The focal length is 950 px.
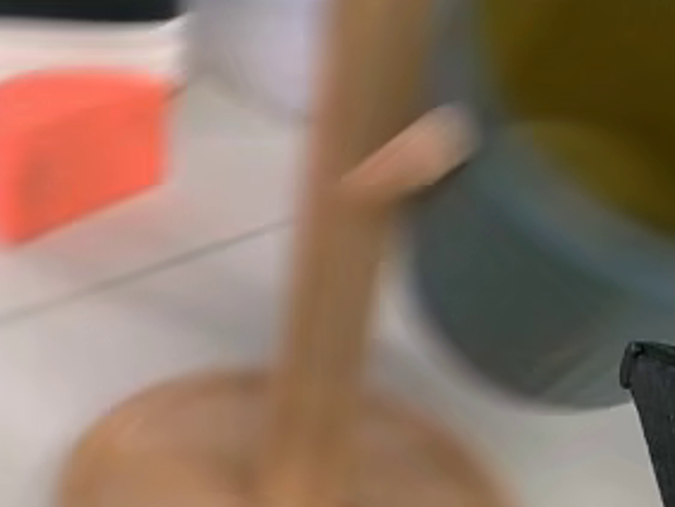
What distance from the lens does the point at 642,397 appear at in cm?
10.3

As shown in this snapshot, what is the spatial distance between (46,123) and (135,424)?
0.488 feet

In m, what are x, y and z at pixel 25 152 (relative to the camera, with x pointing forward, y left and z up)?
(0.362, 0.122, 0.039)

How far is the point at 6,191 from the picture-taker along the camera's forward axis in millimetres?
361

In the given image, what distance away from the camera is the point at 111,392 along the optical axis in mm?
303

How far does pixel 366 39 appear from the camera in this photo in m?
0.179

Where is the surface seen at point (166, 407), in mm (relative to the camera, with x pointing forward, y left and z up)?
(284, 52, -47)

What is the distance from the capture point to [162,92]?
42.3cm

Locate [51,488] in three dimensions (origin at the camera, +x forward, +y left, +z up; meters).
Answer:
(0.261, 0.081, -0.067)

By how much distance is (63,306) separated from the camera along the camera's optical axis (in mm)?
343

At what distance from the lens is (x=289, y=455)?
0.764 ft

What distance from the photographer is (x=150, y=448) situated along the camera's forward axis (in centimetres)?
26.8

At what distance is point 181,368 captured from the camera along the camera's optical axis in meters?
0.320
